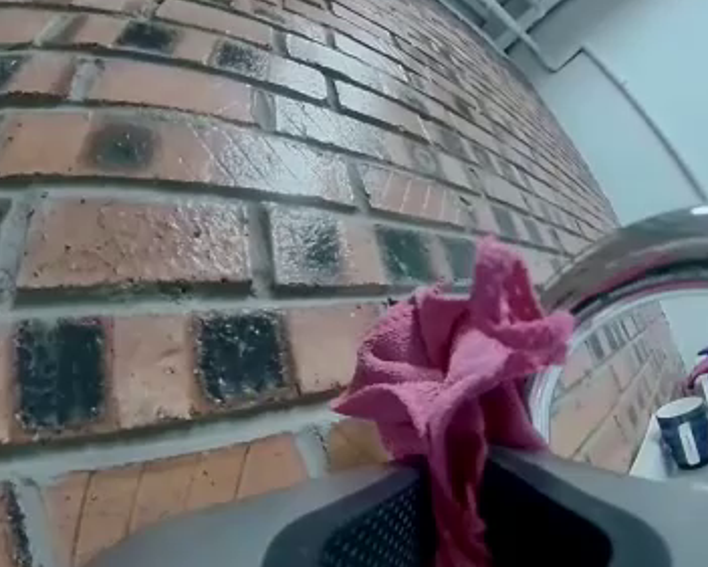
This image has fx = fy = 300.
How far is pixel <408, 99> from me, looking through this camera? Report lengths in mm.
352 mm.
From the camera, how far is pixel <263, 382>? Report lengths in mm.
143 mm.
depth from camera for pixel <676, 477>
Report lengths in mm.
203 mm.
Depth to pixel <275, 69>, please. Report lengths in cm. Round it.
25 cm.
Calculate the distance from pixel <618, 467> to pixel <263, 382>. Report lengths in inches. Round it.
16 in.
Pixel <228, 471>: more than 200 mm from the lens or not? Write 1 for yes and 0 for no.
0
